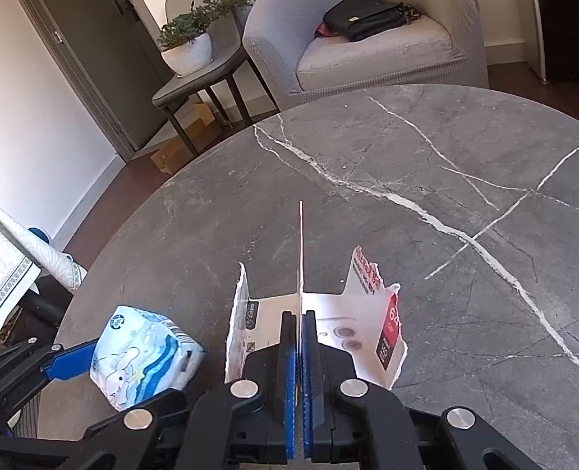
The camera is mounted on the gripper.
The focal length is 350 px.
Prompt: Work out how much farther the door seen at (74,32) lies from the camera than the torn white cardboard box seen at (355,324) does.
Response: 63.4 inches.

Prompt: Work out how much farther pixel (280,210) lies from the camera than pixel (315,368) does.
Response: 6.4 inches.

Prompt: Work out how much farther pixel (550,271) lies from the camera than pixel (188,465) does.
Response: 3.1 inches.

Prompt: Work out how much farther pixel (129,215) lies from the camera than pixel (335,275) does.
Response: 57.4 inches.

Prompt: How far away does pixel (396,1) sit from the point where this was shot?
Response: 39.9 inches.

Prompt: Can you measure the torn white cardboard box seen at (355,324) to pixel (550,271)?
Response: 4.0 inches.

